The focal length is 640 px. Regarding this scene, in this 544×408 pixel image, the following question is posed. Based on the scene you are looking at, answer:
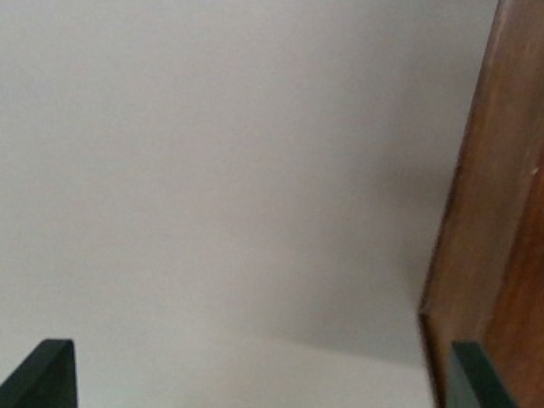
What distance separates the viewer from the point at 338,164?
2.046 ft

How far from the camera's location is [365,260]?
657 mm

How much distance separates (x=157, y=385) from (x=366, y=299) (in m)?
0.259

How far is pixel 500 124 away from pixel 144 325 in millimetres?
438

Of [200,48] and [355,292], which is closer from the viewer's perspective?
[200,48]

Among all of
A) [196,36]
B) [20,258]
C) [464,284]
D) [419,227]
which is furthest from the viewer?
[20,258]

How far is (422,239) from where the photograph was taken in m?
0.641

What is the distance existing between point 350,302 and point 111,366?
0.279 metres

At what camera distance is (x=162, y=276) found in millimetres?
691

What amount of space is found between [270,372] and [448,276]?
0.247 m

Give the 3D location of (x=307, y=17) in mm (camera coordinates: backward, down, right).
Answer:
(-577, -175, 34)

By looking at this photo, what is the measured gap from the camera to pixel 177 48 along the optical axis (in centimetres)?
60.2

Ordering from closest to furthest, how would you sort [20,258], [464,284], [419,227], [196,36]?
[464,284], [196,36], [419,227], [20,258]

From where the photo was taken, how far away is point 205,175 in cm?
64.5

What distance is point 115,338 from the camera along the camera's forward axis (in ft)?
2.379

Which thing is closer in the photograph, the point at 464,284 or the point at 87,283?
the point at 464,284

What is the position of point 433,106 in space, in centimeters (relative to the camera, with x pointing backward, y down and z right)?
(-59.2, -9.3, 15.4)

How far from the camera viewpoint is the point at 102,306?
2.335 feet

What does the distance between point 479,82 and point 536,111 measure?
0.177 metres

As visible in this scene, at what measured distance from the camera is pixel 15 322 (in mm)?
733

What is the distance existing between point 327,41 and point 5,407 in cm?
50.3

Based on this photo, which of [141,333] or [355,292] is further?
[141,333]

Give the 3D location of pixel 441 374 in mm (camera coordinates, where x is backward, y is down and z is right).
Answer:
(-533, 140, 140)
